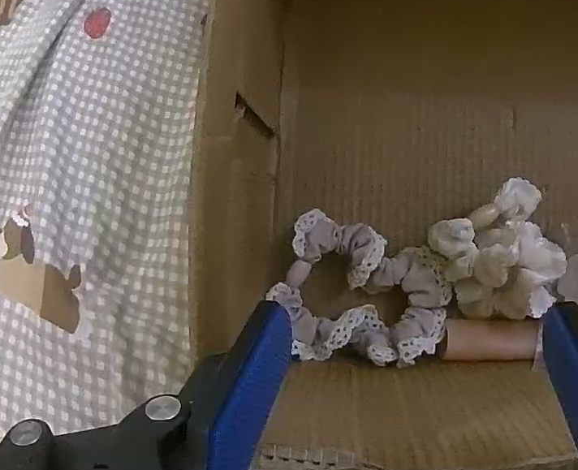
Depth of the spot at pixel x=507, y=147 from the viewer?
20 cm

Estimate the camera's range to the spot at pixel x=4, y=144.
26 cm

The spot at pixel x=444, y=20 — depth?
21 cm

